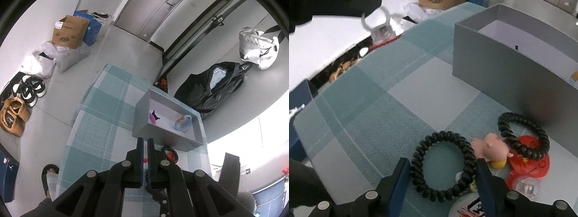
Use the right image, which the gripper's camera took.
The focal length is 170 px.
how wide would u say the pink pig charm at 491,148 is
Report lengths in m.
Best guess: 0.025 meters.
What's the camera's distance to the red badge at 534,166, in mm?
121 millimeters or so.
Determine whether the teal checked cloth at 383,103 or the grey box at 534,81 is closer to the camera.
Pretty sure it's the grey box.
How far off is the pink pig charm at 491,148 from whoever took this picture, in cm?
Depth: 11.9 centimeters.
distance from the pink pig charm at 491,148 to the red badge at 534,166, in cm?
Looks like 4.4 centimeters.
